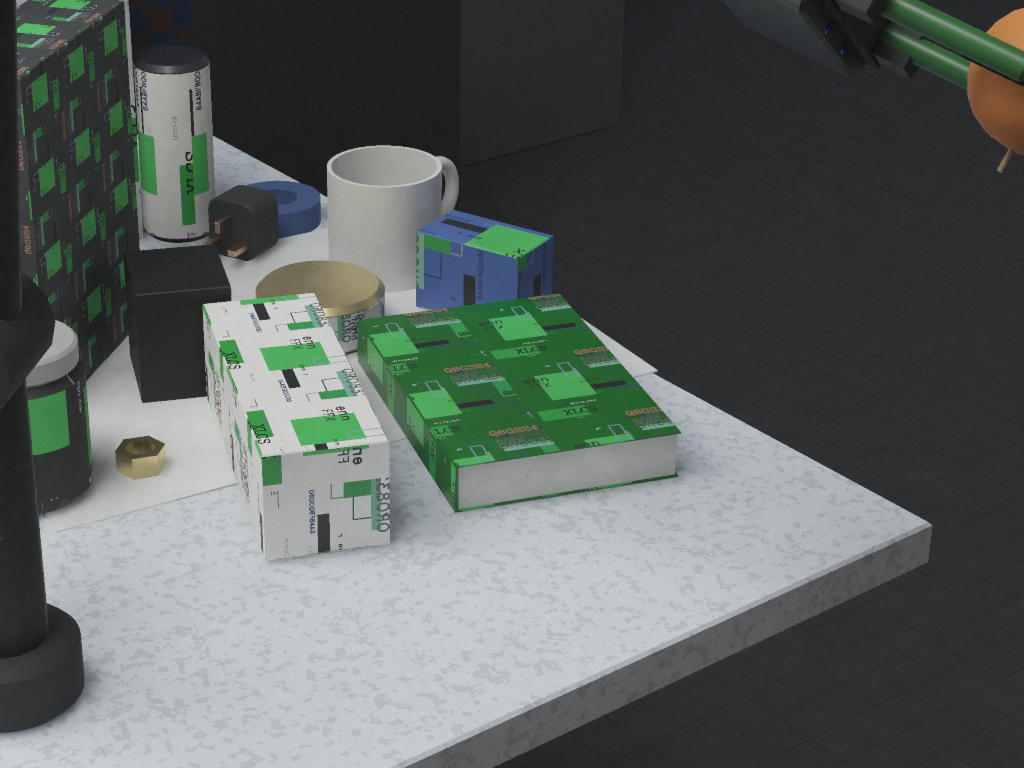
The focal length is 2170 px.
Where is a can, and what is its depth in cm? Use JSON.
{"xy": [175, 142], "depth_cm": 153.2}
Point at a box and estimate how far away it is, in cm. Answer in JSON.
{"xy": [296, 427], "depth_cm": 118.2}
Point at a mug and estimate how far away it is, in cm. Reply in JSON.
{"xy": [385, 212], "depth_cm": 147.1}
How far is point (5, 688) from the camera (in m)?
1.026
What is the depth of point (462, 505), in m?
1.235
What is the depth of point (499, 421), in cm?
126.9
